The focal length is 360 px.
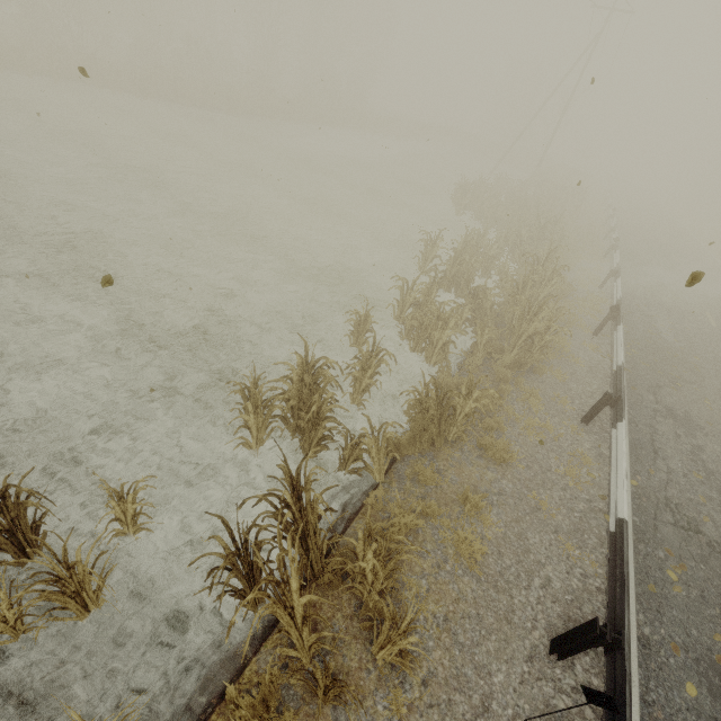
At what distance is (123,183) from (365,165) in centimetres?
1721

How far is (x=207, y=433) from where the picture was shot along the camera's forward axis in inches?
247

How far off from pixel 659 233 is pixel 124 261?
35.0 meters

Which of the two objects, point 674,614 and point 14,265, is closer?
point 674,614

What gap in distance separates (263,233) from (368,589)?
12.2 m

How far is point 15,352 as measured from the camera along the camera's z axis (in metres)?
6.58

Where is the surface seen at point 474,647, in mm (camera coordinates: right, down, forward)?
(1379, 3458, 4348)

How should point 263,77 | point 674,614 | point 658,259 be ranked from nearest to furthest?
point 674,614
point 658,259
point 263,77

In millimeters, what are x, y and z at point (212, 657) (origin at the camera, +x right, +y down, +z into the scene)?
(-1649, 3303, 4012)

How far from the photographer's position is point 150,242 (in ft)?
35.3

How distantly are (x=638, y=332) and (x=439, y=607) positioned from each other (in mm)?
12126

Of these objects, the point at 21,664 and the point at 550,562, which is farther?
the point at 550,562

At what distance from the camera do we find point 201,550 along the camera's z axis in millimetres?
4859

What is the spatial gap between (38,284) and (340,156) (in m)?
23.2

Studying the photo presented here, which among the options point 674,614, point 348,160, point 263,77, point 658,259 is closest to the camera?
point 674,614

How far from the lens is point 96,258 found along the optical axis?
31.0 feet

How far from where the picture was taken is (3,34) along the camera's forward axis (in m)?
29.2

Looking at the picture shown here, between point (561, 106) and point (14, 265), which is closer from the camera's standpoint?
point (14, 265)

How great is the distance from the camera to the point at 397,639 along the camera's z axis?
3.58 meters

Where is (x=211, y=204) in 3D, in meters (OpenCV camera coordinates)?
(-5.86, -6.13, 14.16)

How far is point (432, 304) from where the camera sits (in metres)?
8.61
